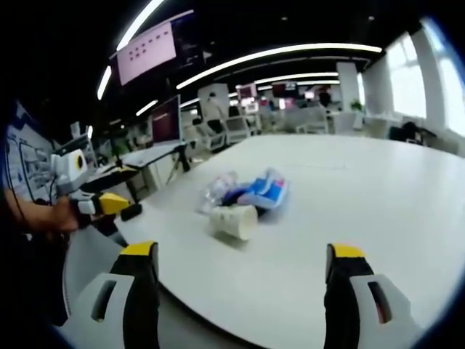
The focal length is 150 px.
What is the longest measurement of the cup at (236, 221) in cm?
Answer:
10.1 cm
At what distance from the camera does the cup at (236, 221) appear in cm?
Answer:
27.7 cm
